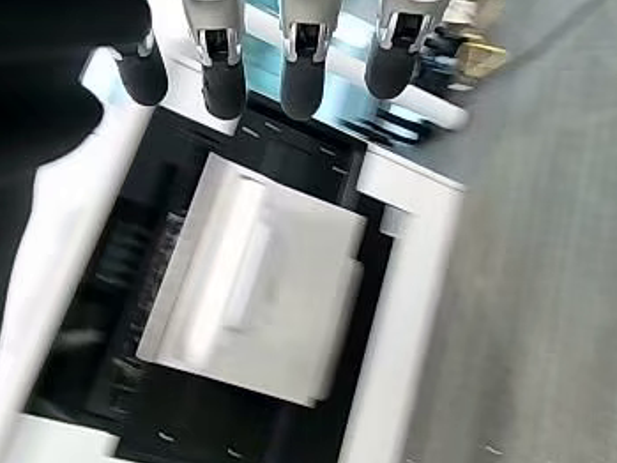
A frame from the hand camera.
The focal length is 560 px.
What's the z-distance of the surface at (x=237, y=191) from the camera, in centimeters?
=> 70.0
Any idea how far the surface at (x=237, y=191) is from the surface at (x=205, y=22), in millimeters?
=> 570
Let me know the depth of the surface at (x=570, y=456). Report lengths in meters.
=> 0.766
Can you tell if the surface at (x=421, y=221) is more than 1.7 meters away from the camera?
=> No
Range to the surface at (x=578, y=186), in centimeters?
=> 88.1
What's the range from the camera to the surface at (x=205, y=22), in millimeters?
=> 133
